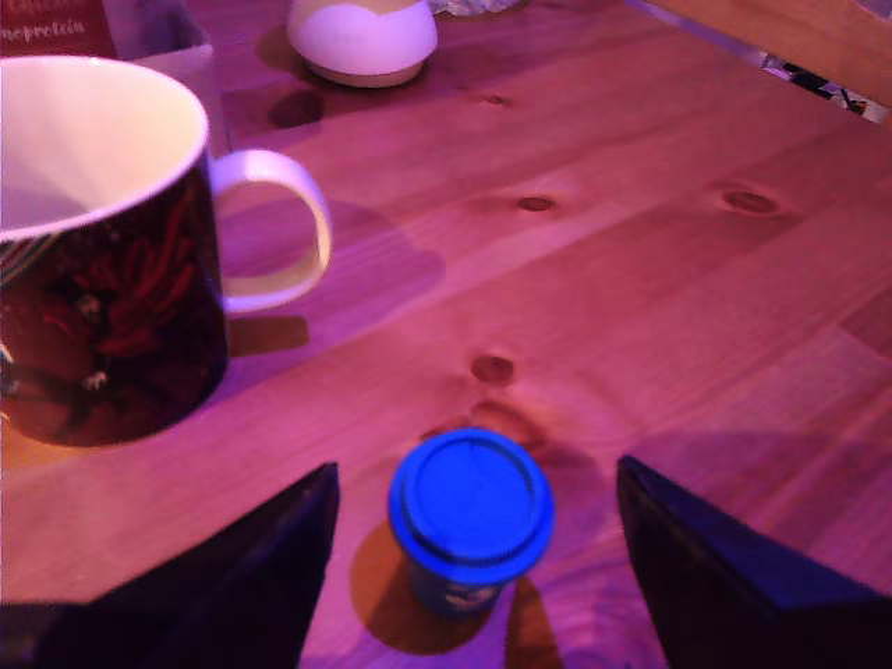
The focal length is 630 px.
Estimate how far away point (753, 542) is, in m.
0.092
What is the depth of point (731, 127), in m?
0.359
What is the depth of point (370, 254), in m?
0.251
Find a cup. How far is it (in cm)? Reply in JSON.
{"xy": [98, 258], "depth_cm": 13.6}
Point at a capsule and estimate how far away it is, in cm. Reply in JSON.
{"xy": [470, 513], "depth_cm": 13.2}
